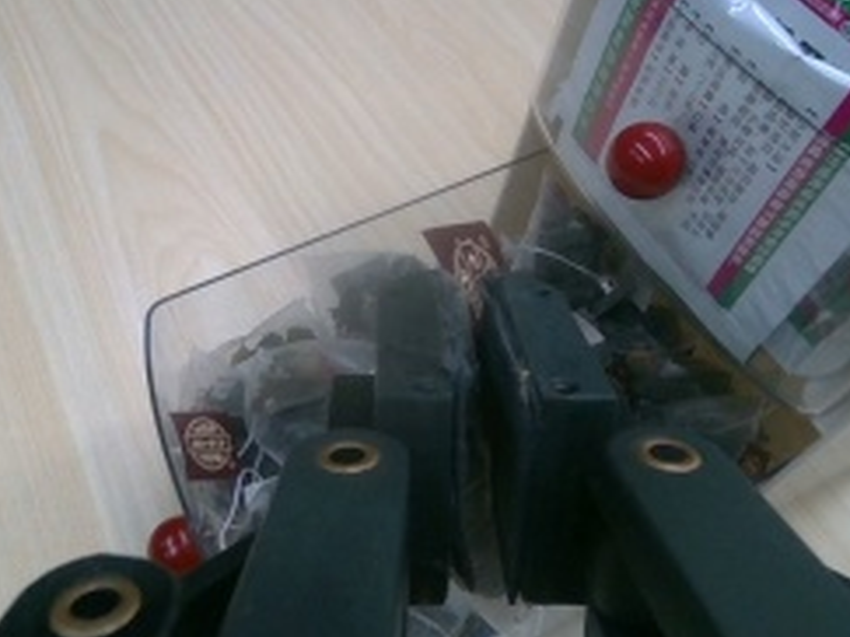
Is the breadth of the little red knob near (645,152) smaller than 0.03 meters? True or false?
true

Estimate the distance from the camera to the little red knob near (645,152). Round it.
~0.17 meters

